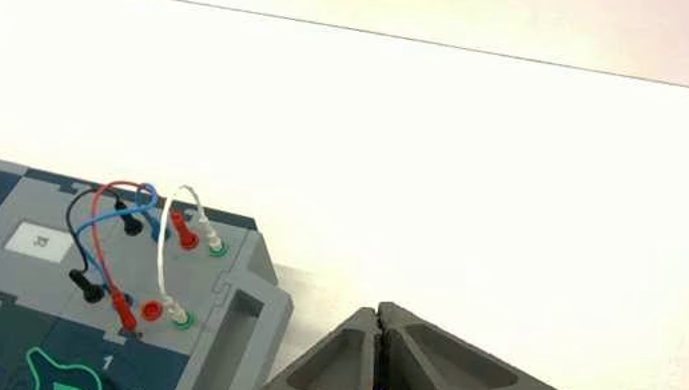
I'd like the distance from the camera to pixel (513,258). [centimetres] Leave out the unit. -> 47.9
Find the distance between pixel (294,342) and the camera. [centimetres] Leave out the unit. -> 44.4
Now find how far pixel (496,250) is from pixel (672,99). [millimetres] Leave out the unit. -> 267
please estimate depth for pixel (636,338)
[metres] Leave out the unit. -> 0.432
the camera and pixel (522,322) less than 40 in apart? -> Yes.
